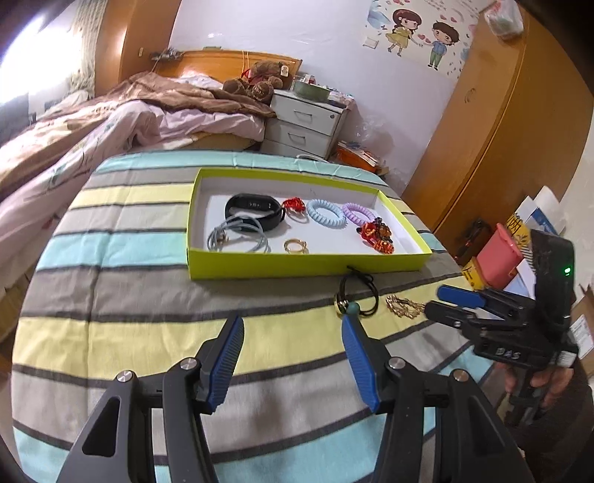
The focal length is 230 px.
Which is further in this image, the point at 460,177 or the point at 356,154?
the point at 356,154

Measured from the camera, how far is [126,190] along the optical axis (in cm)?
23.4

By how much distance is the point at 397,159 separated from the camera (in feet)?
4.728

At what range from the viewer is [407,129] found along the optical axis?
127.7 centimetres

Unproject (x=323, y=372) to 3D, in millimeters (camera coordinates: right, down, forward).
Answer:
(22, 85, 156)

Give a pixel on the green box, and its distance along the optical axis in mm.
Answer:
[297, 266], 199 mm

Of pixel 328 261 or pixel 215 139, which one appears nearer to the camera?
pixel 328 261

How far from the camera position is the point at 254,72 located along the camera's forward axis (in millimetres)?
1070

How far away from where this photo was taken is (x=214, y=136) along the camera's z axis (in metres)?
0.833

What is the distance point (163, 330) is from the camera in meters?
0.141

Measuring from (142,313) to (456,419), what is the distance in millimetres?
194

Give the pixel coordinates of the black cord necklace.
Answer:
(358,293)

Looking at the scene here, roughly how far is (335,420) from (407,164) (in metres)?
1.741

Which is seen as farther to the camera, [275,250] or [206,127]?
[206,127]

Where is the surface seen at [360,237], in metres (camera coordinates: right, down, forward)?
(0.086, -0.030, 0.289)

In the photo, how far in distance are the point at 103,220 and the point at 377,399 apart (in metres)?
0.290

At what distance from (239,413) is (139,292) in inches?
4.75

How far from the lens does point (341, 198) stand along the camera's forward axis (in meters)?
0.342

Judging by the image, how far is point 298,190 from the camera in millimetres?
314
